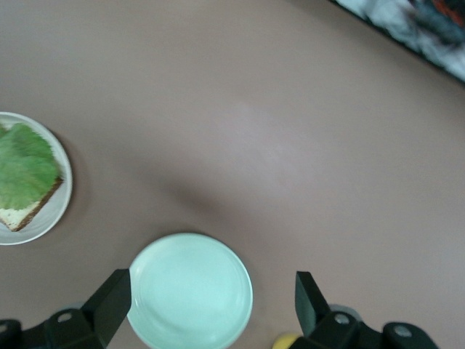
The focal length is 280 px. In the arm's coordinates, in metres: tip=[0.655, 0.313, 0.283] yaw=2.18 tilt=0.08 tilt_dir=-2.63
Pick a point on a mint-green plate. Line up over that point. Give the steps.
Mint-green plate: at (191, 285)
Where the gripper would land: (224, 205)
Error right in the image ≈ -0.055 m
Error up in the image ≈ -0.126 m
Image right, in the arm's axes = (cos(yaw), sin(yaw)) = (cos(2.18), sin(2.18)) = (-0.572, 0.820)
Image up, in the arm's axes = (-sin(yaw), cos(yaw)) = (-0.820, -0.572)
Move = error right * image right + error up * image up = -0.055 * (-0.572, 0.820) + (-0.126) * (-0.820, -0.572) = (0.135, 0.027) m
New position = tip + move = (0.655, 0.313) + (0.135, 0.027) = (0.790, 0.340) m
Distance to move = sqrt(0.135^2 + 0.027^2) = 0.138 m
Lined up before moving (within 0.02 m)? 0.138 >= 0.02, so no
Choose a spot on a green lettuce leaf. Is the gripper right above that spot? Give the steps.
Green lettuce leaf: at (30, 171)
Where the gripper would land: (224, 205)
Error right in the image ≈ -0.289 m
Error up in the image ≈ 0.061 m
Image right, in the arm's axes = (cos(yaw), sin(yaw)) = (cos(2.18), sin(2.18)) = (-0.572, 0.820)
Image up, in the arm's axes = (-sin(yaw), cos(yaw)) = (-0.820, -0.572)
Move = error right * image right + error up * image up = -0.289 * (-0.572, 0.820) + 0.061 * (-0.820, -0.572) = (0.115, -0.272) m
New position = tip + move = (0.655, 0.313) + (0.115, -0.272) = (0.770, 0.041) m
Distance to move = sqrt(0.115^2 + (-0.272)^2) = 0.295 m
Lined up (within 0.02 m)? 0.295 >= 0.02, so no
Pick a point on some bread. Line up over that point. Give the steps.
Bread: at (15, 219)
Where the gripper would land: (224, 205)
Error right in the image ≈ -0.323 m
Error up in the image ≈ -0.015 m
Image right, in the arm's axes = (cos(yaw), sin(yaw)) = (cos(2.18), sin(2.18)) = (-0.572, 0.820)
Image up, in the arm's axes = (-sin(yaw), cos(yaw)) = (-0.820, -0.572)
Move = error right * image right + error up * image up = -0.323 * (-0.572, 0.820) + (-0.015) * (-0.820, -0.572) = (0.197, -0.256) m
New position = tip + move = (0.655, 0.313) + (0.197, -0.256) = (0.852, 0.057) m
Distance to move = sqrt(0.197^2 + (-0.256)^2) = 0.323 m
Lined up before moving (within 0.02 m)? 0.323 >= 0.02, so no
